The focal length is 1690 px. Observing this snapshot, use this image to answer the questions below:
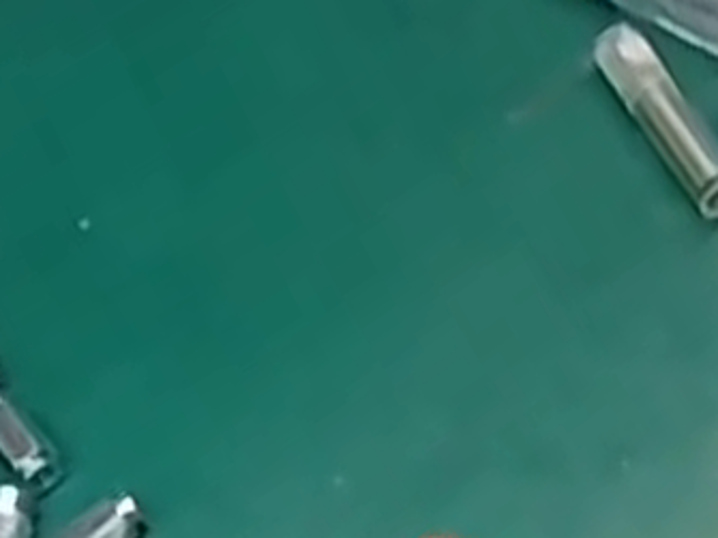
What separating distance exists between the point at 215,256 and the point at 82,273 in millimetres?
34

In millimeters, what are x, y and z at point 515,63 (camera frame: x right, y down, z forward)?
(41, -53, 439)

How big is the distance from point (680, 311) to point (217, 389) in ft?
0.365

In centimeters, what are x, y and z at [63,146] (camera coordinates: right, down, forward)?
(-7.7, -3.2, 45.3)

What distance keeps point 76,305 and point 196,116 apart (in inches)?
2.42

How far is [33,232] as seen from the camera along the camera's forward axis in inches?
17.31

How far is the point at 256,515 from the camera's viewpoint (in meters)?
0.382

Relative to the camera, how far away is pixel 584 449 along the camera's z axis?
1.234 ft

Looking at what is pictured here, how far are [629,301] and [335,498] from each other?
83 millimetres

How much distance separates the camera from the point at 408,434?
1.267 ft

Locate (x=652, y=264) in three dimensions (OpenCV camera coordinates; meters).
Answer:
(0.070, -0.001, 0.399)

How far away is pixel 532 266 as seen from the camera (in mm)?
404

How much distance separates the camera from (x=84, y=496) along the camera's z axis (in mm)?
393

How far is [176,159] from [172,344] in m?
0.056

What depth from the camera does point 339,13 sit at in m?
0.460

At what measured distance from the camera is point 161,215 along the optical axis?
436 millimetres

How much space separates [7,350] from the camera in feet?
1.378
